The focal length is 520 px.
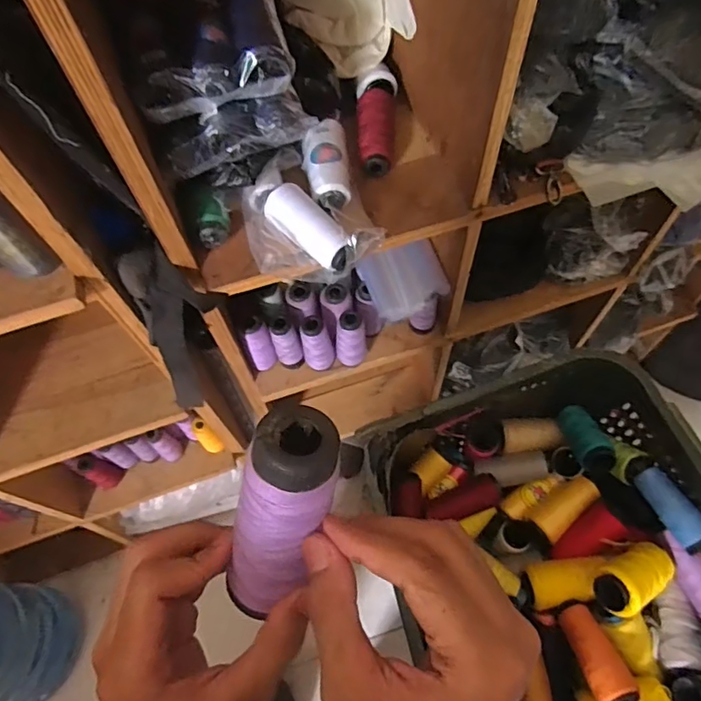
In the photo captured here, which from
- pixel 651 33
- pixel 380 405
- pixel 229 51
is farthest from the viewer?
pixel 380 405

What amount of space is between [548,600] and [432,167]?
0.560 meters

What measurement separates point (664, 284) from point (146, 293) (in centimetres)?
80.5

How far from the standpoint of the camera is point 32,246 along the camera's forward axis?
501 mm

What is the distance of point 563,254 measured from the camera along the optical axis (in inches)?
32.02

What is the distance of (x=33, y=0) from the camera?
327 mm

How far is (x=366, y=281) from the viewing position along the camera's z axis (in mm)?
761

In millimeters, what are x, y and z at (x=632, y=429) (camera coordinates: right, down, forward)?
(384, 108, 703)

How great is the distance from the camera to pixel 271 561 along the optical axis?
0.713ft

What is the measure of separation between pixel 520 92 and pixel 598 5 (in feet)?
0.432

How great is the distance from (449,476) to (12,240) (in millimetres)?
610

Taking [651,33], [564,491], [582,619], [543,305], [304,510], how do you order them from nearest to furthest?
1. [304,510]
2. [651,33]
3. [582,619]
4. [564,491]
5. [543,305]

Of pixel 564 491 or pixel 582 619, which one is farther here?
pixel 564 491

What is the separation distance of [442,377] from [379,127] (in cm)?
49.7

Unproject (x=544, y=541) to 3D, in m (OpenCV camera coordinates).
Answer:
(0.271, 0.266, 0.718)

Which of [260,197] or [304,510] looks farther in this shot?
[260,197]

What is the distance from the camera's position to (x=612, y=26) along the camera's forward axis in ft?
1.915

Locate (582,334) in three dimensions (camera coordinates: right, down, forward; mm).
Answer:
(473, -32, 1054)

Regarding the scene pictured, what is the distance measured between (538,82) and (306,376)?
0.510 m

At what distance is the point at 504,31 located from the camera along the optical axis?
43.3cm

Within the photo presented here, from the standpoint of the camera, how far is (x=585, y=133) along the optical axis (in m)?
0.594

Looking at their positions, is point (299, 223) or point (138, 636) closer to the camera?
point (138, 636)

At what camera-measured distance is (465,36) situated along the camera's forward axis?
49.8 cm
